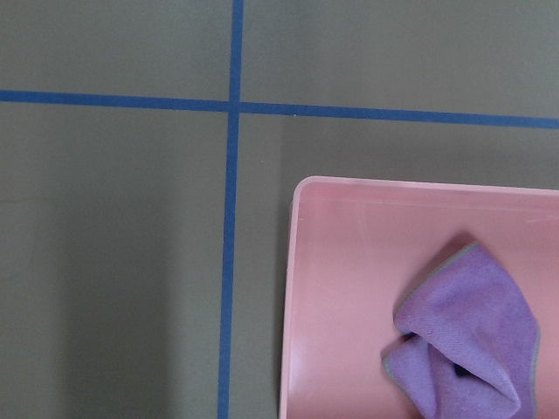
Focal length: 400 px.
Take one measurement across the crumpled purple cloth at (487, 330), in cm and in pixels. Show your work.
Real size ≈ 13.0 cm
Endpoints: (399, 330), (539, 330)
Size in pixels = 539 − 399 = 140 px
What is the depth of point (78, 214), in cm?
35.8
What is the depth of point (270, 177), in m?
0.374
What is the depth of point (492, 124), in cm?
39.3
